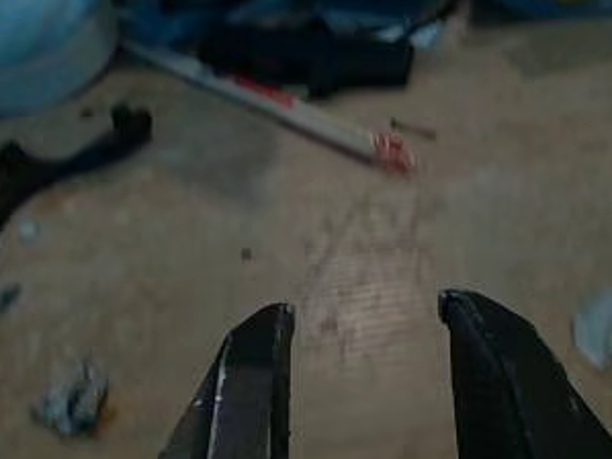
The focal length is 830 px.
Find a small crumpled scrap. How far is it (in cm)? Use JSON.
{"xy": [74, 396], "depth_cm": 23.2}
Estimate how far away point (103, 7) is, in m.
0.354
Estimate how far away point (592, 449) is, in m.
0.077
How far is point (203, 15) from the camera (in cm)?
38.0
